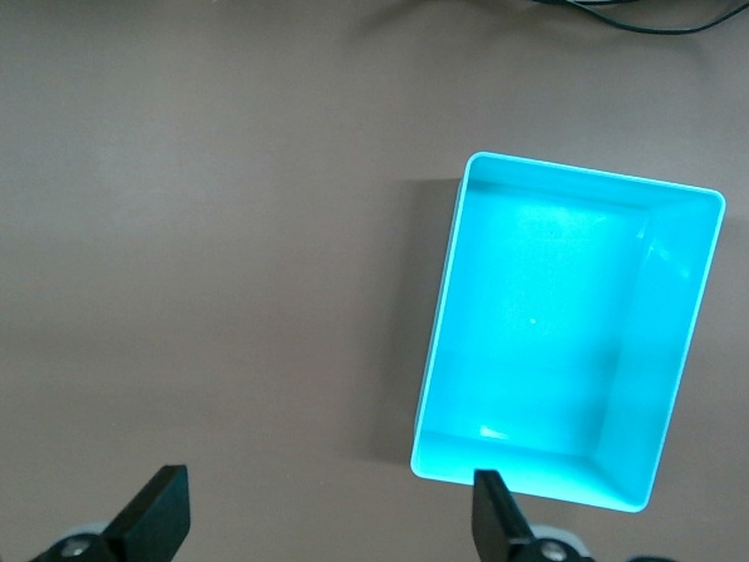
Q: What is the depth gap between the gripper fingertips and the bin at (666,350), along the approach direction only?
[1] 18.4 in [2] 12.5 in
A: 2
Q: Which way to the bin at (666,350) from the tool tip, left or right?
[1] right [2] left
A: 1
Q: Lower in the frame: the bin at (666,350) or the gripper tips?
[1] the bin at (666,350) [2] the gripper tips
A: 2
